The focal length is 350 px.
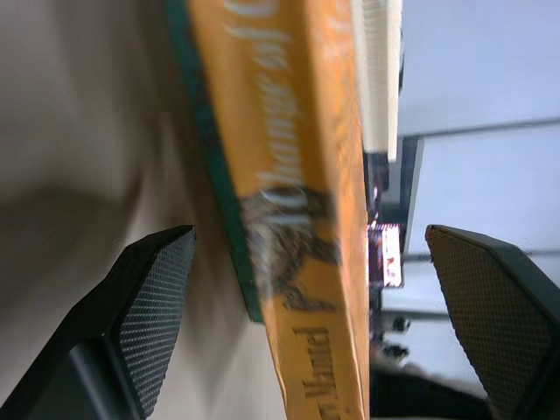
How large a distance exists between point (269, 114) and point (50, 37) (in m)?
0.059

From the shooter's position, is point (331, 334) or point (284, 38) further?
point (331, 334)

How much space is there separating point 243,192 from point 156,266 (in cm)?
2.5

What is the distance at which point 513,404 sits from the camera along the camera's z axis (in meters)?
0.066

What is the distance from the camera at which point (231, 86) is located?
2.67 inches

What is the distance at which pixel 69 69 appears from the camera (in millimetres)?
87

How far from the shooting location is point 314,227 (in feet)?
0.272

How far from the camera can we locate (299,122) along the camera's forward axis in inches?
2.76

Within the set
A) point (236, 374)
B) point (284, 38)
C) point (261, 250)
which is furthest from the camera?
point (236, 374)

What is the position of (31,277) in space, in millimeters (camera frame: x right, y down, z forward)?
(-54, 14, 74)

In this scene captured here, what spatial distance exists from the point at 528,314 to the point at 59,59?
11.7cm

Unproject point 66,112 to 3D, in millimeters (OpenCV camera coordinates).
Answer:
(-53, -25, 85)

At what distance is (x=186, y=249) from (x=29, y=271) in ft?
0.118

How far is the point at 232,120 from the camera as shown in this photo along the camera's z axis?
0.236ft

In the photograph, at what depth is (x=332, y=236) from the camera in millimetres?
84

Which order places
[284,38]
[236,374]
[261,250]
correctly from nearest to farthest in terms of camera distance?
[284,38] < [261,250] < [236,374]

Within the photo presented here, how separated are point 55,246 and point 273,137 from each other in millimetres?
57

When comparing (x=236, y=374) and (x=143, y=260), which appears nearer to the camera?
(x=143, y=260)

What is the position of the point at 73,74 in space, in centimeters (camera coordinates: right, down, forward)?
(-5.3, -3.5, 8.8)

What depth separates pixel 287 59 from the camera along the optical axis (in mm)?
64

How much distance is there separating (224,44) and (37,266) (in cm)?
6.2

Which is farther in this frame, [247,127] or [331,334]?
[331,334]

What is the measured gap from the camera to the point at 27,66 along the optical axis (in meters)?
0.076
